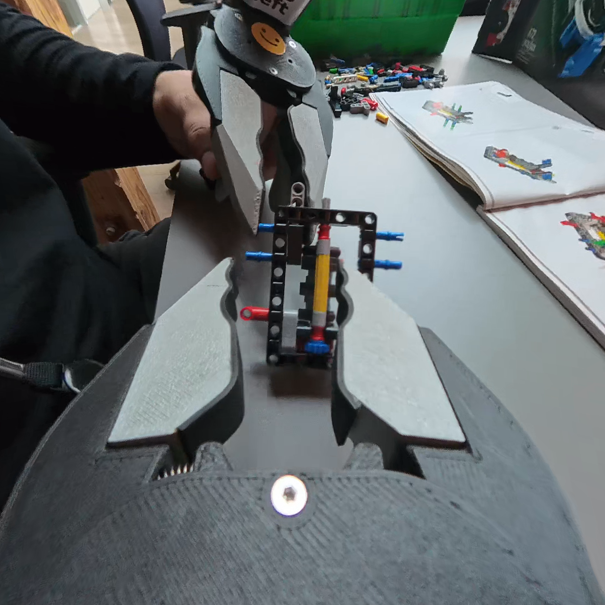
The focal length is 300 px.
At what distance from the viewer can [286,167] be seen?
0.204m

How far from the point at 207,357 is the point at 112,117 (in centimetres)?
30.0

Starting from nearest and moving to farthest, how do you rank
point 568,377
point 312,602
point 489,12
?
point 312,602, point 568,377, point 489,12

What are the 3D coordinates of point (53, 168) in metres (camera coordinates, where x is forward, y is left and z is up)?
(0.318, 0.285, 0.154)

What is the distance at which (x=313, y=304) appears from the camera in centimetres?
16.5

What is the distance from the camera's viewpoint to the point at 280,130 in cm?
19.6

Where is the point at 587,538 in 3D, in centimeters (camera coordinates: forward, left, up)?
(14.5, -12.6, -10.5)

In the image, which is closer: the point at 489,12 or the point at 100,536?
the point at 100,536

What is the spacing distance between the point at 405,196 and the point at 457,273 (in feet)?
0.318

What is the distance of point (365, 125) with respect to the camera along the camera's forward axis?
36.2 centimetres

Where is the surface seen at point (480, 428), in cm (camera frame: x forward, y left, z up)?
(6.8, -3.8, -2.7)

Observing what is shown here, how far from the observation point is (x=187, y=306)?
99mm

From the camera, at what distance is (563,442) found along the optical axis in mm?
167

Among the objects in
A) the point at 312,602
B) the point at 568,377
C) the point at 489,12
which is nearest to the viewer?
the point at 312,602

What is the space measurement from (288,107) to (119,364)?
0.670ft

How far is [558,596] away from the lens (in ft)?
0.153

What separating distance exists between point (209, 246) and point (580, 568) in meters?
0.242

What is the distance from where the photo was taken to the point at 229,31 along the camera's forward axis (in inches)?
6.89

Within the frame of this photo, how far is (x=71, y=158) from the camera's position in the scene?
305 mm

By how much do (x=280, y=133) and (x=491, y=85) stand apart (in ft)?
1.365

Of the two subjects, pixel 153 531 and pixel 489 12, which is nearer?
pixel 153 531

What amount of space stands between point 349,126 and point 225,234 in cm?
22.9
